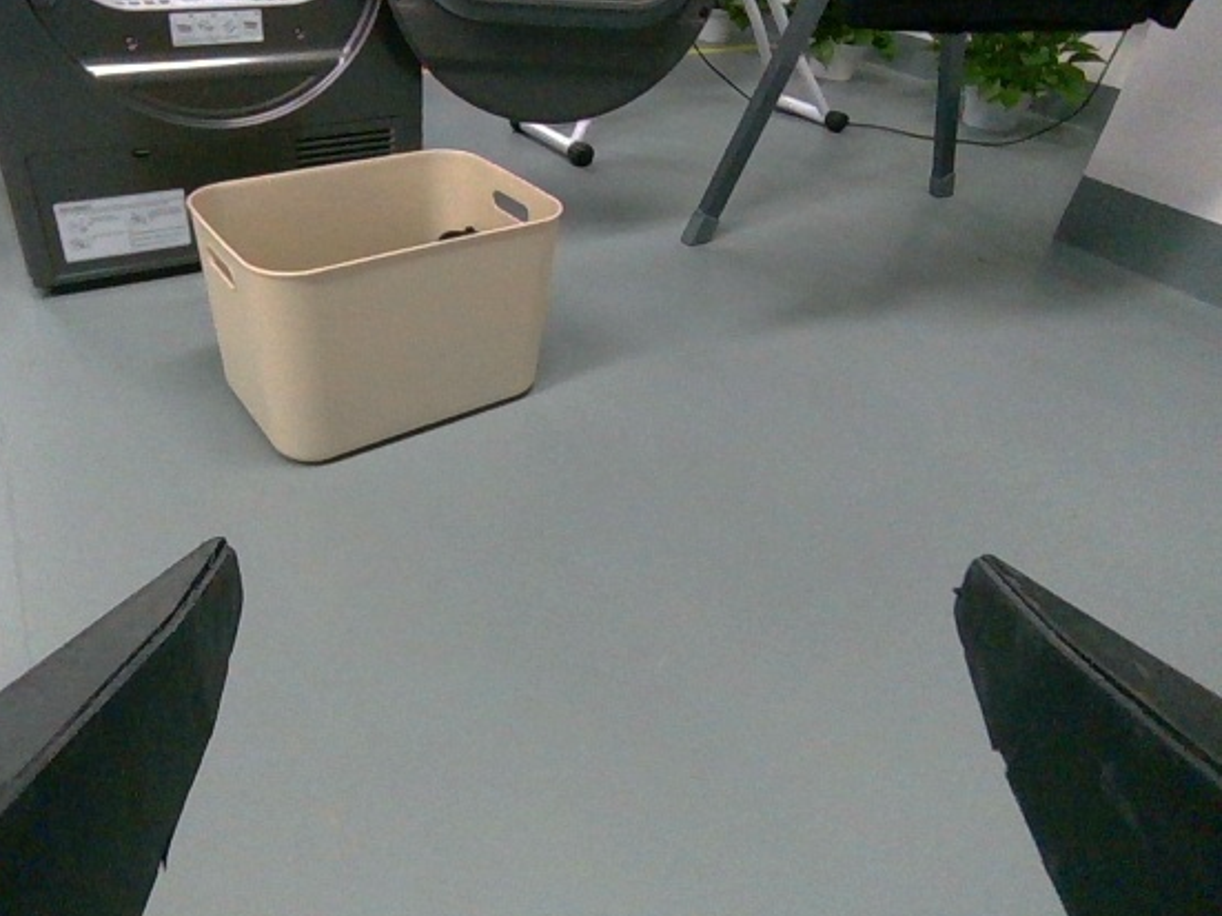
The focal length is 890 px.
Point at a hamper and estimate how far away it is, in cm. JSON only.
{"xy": [382, 296], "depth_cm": 90.5}
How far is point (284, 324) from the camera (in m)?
0.873
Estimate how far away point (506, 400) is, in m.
1.109
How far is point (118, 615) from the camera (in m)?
0.083
